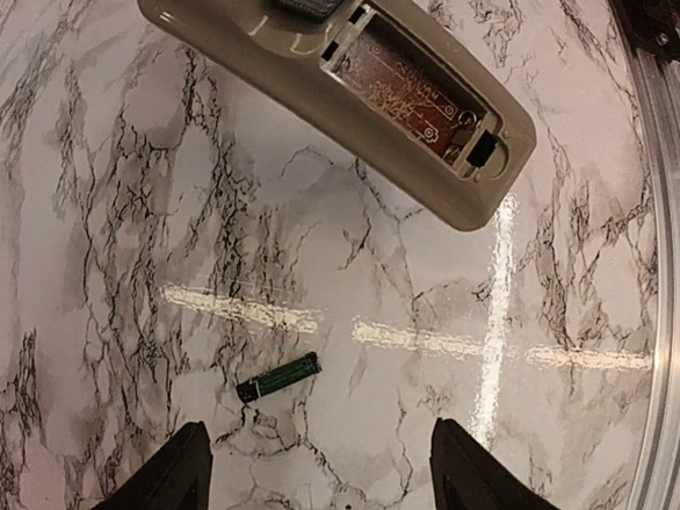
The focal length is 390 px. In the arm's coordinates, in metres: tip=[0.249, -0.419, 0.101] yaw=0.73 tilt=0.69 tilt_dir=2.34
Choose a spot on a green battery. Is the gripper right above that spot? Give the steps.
Green battery: at (299, 370)
Where the gripper would land: (328, 398)
Offset right in the picture ~ -0.013 m
Offset up in the picture ~ 0.014 m
Picture right, in the arm's axes = (cos(yaw), sin(yaw)) = (cos(0.73), sin(0.73)) = (0.745, 0.667)
Picture up, in the arm's axes = (-sin(yaw), cos(yaw)) = (-0.667, 0.745)
Move = offset right * picture right + offset up * picture up = -0.013 * (0.745, 0.667) + 0.014 * (-0.667, 0.745) = (-0.019, 0.002) m
New position = tip + move = (0.249, -0.419) + (-0.019, 0.002) = (0.230, -0.417) m
Length of the move = sqrt((-0.019)**2 + 0.002**2) = 0.019 m
Lined up (within 0.02 m)? 0.019 < 0.02, so yes
